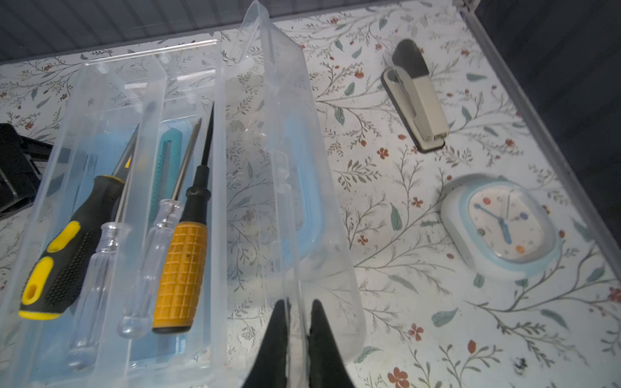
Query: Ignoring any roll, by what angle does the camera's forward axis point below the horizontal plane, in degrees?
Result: 68 degrees.
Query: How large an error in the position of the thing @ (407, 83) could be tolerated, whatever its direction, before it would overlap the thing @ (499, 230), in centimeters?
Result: 7 cm.
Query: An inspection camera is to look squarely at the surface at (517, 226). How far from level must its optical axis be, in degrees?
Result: 89 degrees.
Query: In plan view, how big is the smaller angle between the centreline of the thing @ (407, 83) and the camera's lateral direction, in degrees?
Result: 74 degrees.
